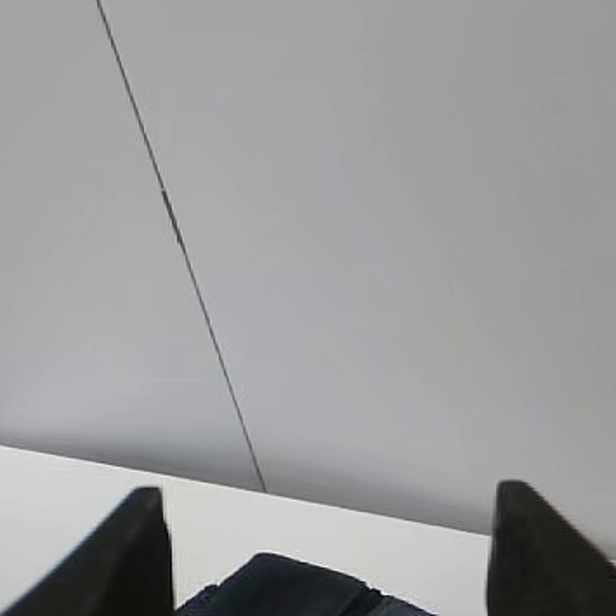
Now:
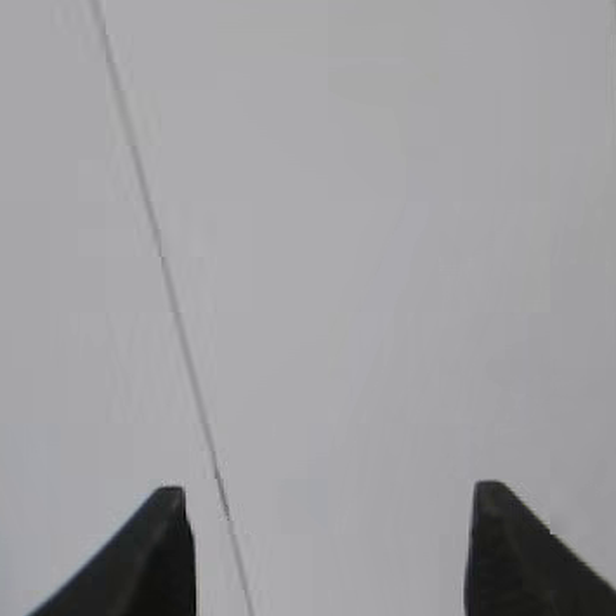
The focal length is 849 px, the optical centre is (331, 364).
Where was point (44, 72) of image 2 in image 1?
out of view
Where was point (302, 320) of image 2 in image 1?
out of view
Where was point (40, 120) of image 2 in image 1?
out of view
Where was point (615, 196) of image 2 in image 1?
out of view
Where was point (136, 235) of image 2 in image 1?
out of view
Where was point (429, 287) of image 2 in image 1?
out of view
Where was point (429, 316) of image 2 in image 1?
out of view
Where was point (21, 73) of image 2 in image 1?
out of view
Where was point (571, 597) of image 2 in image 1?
on the gripper
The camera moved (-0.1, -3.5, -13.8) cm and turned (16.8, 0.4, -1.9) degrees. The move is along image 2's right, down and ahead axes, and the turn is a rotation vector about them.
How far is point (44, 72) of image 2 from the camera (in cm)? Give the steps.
Match in image 1: out of view, so can't triangulate
Estimated depth: about 51.2 cm
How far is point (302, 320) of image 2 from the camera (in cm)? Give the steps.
Match in image 1: out of view, so can't triangulate
Estimated depth: about 49.4 cm
